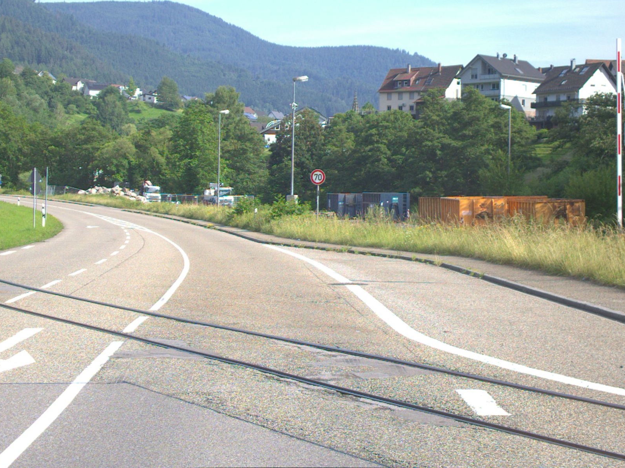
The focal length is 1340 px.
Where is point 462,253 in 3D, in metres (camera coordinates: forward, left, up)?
(37.21, -4.16, -0.53)

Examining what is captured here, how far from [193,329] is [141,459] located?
797 cm

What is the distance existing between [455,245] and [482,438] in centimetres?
2979

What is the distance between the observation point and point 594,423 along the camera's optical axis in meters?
9.30

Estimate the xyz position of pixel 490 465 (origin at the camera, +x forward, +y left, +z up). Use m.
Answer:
(7.71, -1.02, -1.32)

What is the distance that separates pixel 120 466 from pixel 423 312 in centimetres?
1141

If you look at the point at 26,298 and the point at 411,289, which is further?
the point at 411,289

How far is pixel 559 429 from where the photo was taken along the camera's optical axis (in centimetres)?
909

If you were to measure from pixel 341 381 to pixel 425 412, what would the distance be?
173 cm

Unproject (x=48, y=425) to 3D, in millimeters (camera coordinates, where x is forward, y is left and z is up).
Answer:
(8890, 1760, -1270)

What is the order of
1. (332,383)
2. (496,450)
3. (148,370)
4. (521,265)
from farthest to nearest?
1. (521,265)
2. (148,370)
3. (332,383)
4. (496,450)

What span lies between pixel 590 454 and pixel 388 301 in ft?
42.0

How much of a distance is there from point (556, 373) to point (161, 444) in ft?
16.0

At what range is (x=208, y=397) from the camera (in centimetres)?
1016

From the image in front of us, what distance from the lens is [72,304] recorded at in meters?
19.7

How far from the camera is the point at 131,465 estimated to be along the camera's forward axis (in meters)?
7.54

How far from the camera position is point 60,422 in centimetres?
903

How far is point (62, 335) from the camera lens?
49.2 feet

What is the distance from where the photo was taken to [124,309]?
19.0 m

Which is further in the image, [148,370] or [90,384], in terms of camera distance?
[148,370]

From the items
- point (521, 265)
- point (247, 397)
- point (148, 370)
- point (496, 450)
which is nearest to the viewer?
point (496, 450)

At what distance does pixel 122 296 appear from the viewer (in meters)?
21.4

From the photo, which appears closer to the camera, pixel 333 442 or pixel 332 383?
pixel 333 442
